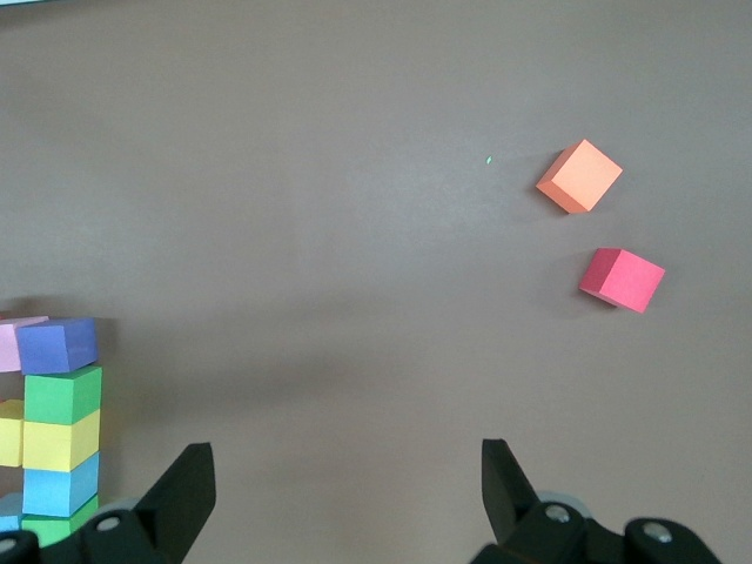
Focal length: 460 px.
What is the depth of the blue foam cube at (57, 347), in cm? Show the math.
Physical size ≈ 6.8 cm
Edges: (54, 319), (61, 373)
Size in the image = sqrt((61 - 54)^2 + (373 - 319)^2) = 54 px
Depth = focal length * physical size / size in the image = 460 * 6.8 / 54 = 57.9 cm
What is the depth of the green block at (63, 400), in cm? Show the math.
Physical size ≈ 6.2 cm
Edges: (63, 374), (63, 423)
Size in the image = 423 - 374 = 49 px
Depth = focal length * physical size / size in the image = 460 * 6.2 / 49 = 58.2 cm
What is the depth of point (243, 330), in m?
0.616
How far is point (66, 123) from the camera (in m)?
0.590
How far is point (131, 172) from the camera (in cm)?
59.5
